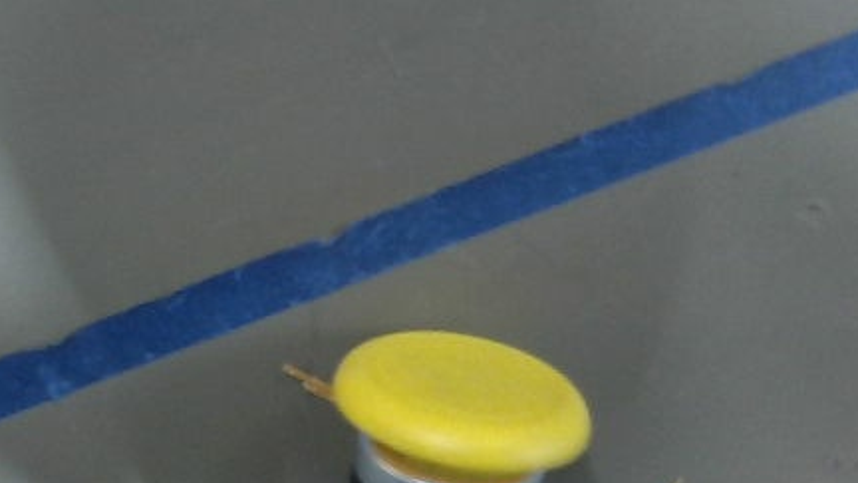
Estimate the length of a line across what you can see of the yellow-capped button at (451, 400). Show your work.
True size ≈ 4.1 cm
Opposite edges: (337, 375), (589, 431)
Size in the image = √((589 - 337)² + (431 - 375)²) = 258 px
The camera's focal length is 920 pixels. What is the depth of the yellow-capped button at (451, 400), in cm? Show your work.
Distance = focal length · true size / size in the image = 920 · 4.1 / 258 = 14.6 cm
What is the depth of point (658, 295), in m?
0.17
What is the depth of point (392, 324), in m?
0.17
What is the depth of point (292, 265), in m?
0.17
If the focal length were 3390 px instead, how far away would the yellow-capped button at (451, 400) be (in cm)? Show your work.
Distance = focal length · true size / size in the image = 3390 · 4.1 / 258 = 53.9 cm
